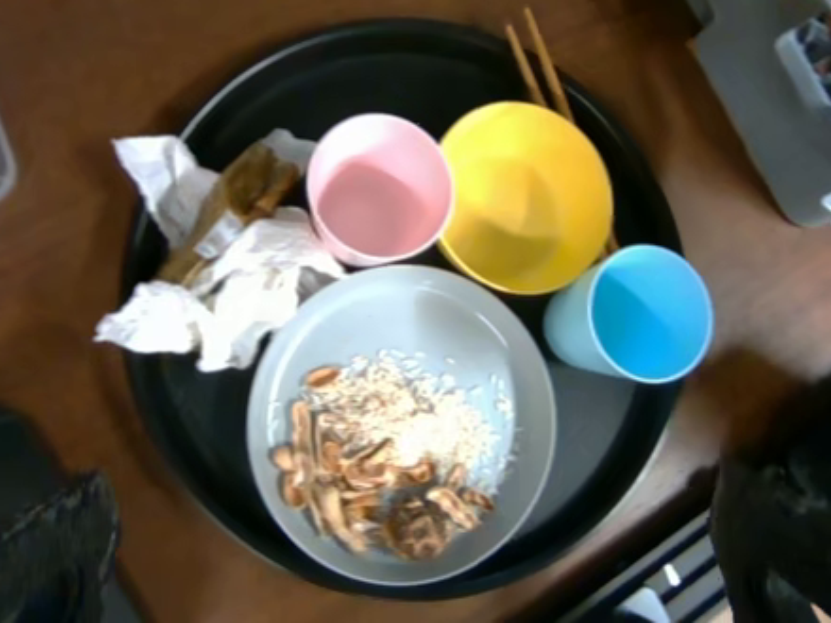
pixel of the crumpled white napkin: (221, 293)
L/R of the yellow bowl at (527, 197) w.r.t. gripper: Right
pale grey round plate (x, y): (527, 438)
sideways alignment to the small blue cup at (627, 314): Right 136 mm
